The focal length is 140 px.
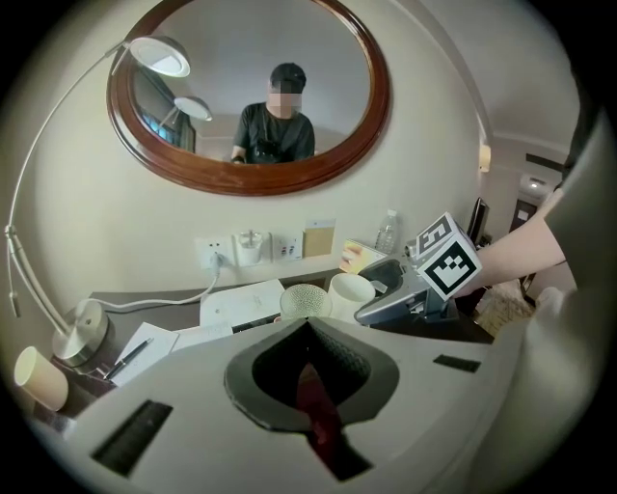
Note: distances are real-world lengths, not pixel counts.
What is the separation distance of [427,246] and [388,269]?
115 mm

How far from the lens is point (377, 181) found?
1.461ft

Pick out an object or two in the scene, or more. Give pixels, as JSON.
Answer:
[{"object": "cup", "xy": [348, 293]}]

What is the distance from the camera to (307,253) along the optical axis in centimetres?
44.3

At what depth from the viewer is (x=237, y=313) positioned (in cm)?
28.9

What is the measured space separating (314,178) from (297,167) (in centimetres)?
5.0

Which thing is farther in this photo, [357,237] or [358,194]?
[357,237]

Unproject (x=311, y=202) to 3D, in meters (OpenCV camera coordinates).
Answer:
(0.019, -0.113, 0.388)

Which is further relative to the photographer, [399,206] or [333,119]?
[399,206]

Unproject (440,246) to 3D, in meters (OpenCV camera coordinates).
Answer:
(0.151, 0.003, 0.128)

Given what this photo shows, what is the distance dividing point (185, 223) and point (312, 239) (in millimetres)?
339

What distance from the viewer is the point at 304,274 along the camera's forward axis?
462 mm

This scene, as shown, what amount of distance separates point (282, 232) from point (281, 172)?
153 millimetres

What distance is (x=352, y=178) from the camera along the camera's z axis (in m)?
0.41

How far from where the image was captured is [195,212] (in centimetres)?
28.5

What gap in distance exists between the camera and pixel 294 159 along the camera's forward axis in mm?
312

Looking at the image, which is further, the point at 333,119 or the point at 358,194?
the point at 358,194

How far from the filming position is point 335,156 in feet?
1.11
